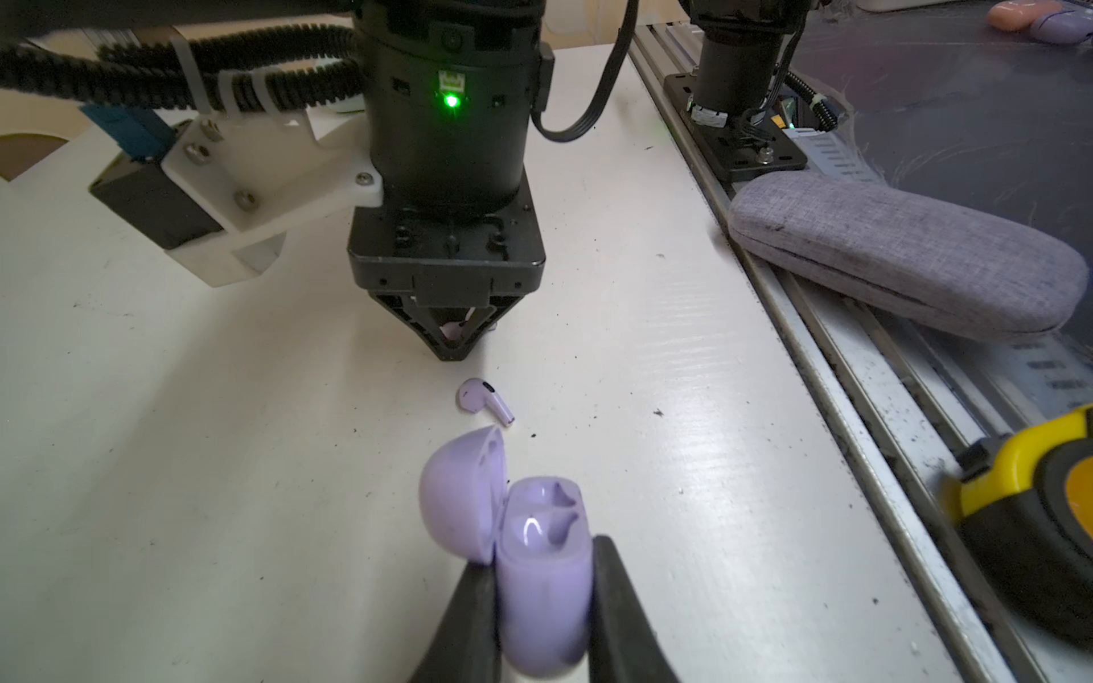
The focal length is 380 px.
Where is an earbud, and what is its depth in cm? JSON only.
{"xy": [480, 394], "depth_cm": 19.9}
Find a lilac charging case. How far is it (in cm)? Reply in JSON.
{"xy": [521, 530], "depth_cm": 8.1}
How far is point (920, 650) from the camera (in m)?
0.134
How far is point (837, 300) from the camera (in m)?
0.230
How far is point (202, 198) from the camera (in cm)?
12.7
